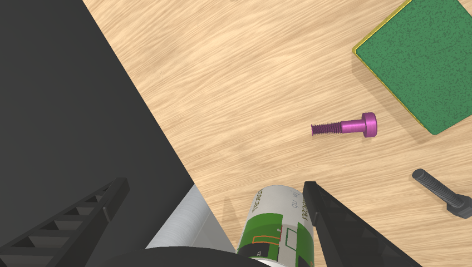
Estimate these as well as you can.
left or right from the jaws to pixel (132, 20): left
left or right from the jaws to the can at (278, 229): right
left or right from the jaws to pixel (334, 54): right
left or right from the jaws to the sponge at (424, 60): right
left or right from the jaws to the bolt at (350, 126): right
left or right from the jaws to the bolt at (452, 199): right
